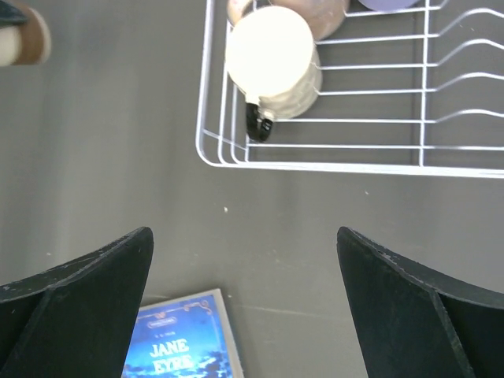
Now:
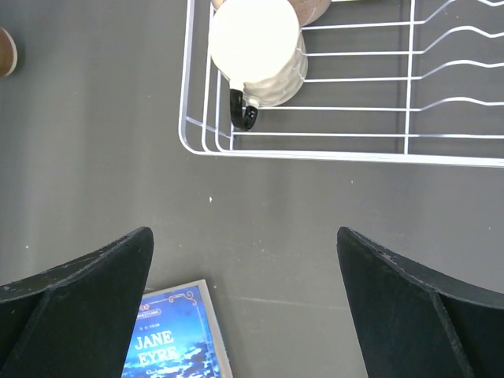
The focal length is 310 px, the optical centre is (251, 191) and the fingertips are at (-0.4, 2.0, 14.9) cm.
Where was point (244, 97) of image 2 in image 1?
[259, 109]
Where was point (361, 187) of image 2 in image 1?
[376, 198]
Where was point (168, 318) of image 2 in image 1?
[183, 326]
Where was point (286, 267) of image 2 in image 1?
[300, 277]
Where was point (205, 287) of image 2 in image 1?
[219, 296]
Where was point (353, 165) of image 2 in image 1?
[368, 177]
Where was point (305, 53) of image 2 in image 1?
[320, 67]
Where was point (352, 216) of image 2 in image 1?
[365, 227]
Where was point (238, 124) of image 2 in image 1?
[253, 136]
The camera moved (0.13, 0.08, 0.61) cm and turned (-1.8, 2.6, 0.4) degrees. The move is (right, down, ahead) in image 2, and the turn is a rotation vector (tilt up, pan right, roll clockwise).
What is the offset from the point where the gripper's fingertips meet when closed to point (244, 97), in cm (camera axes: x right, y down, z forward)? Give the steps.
Same point in image 1: (259, 109)
Lens distortion: small
With the camera's turn undone = (259, 109) rotated by (1.8, -2.6, -0.4) degrees = (244, 98)
Disparity in y = 98 - 97 = 1 px, too small to triangulate
Depth by eye ≈ 31.7 cm
Right of the camera = (x - centre x) * depth / focal length = (244 - 251) * 31.7 / 310 = -0.7 cm
Down from the camera = (y - centre y) * depth / focal length = (97 - 191) * 31.7 / 310 = -9.6 cm
Offset = (right, down, depth) - fingertips = (-0.7, -9.6, 31.7) - (-0.4, 2.0, 14.9) = (-0.3, -11.6, 16.8) cm
Between the fingers? no
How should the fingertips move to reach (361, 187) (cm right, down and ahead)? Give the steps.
Same point in image 1: (376, 198)
Lens distortion: small
With the camera's turn undone = (376, 198) rotated by (1.8, -2.6, -0.4) degrees = (360, 187)
Disparity in x = 360 - 361 = -1 px, too small to triangulate
Depth by eye ≈ 34.7 cm
Right of the camera = (x - centre x) * depth / focal length = (361 - 251) * 34.7 / 310 = 12.3 cm
Down from the camera = (y - centre y) * depth / focal length = (187 - 191) * 34.7 / 310 = -0.4 cm
Offset = (right, down, depth) - fingertips = (12.3, -0.4, 34.7) - (-0.4, 2.0, 14.9) = (12.7, -2.4, 19.8) cm
Between the fingers? no
